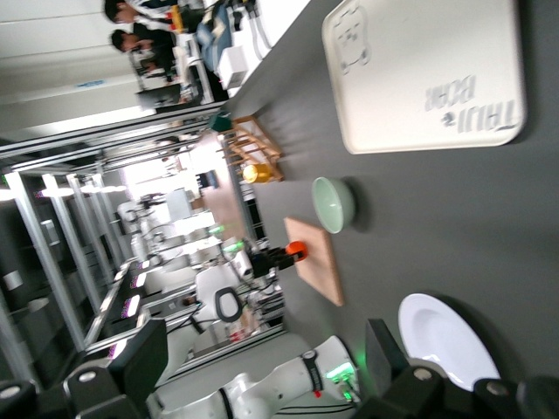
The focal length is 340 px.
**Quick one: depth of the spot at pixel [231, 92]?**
The camera is 1539 millimetres from the spot at pixel [231, 92].

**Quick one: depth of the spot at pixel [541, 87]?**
The camera is 337 millimetres from the spot at pixel [541, 87].

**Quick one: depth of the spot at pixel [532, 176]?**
The camera is 371 millimetres from the spot at pixel [532, 176].

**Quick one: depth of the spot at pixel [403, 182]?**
The camera is 586 millimetres from the spot at pixel [403, 182].

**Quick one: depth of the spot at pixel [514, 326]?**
The camera is 452 millimetres from the spot at pixel [514, 326].

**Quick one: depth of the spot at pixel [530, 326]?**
The camera is 430 millimetres from the spot at pixel [530, 326].

